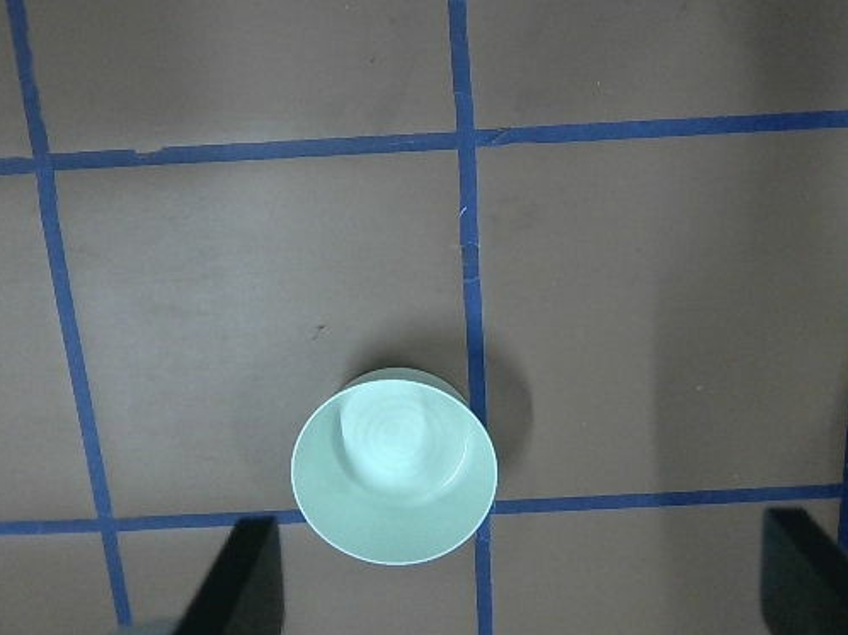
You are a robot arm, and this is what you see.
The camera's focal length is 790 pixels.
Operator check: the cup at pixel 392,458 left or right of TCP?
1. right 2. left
2
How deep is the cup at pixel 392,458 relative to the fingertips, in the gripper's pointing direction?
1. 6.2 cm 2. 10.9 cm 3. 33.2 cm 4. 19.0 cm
3
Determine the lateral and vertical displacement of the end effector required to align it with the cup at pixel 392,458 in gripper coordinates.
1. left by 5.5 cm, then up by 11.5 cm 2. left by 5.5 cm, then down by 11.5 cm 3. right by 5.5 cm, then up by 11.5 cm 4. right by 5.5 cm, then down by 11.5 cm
2
